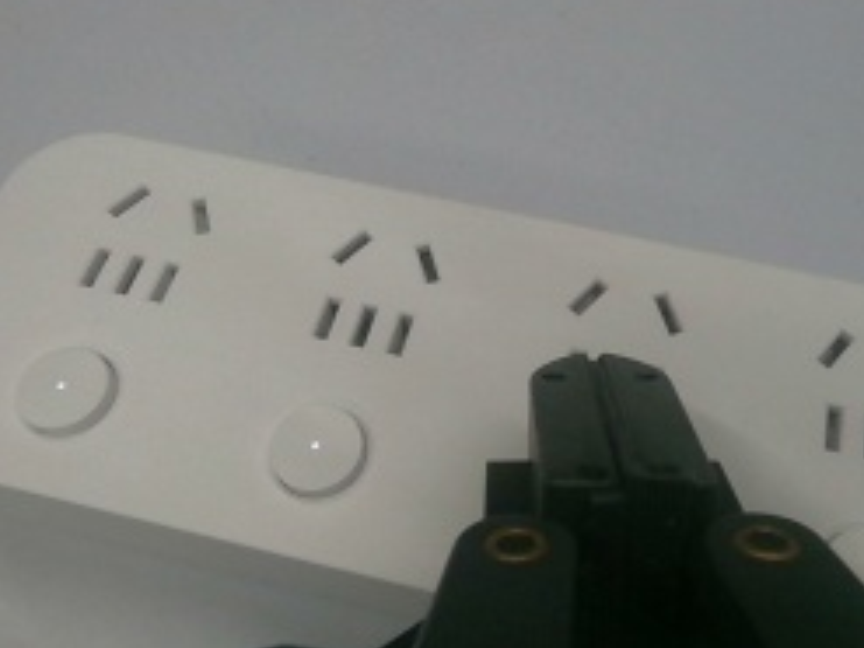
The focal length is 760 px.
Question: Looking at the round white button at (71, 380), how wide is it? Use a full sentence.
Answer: To fit around the round white button at (71, 380), the fingers should spread 1.5 cm.

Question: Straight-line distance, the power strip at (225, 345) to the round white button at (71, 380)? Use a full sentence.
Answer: As the crow flies, the power strip at (225, 345) to the round white button at (71, 380) is 2.4 cm.

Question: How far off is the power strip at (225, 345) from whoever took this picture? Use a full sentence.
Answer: The power strip at (225, 345) is at a depth of 12.4 cm.

